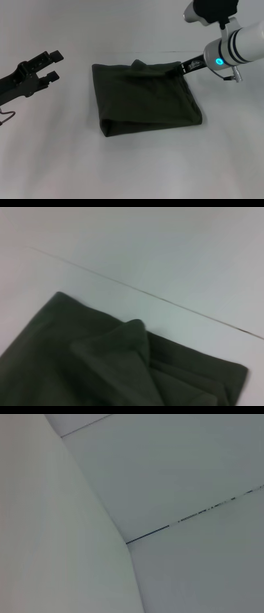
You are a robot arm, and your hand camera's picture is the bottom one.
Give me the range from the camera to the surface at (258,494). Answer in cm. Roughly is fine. 120 cm.
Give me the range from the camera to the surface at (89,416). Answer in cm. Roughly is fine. 98 cm.
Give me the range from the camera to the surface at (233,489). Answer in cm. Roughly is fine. 119 cm.
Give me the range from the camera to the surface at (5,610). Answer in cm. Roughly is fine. 46 cm.
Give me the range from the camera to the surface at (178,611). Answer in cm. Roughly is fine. 110 cm.
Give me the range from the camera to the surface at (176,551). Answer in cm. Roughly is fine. 120 cm.
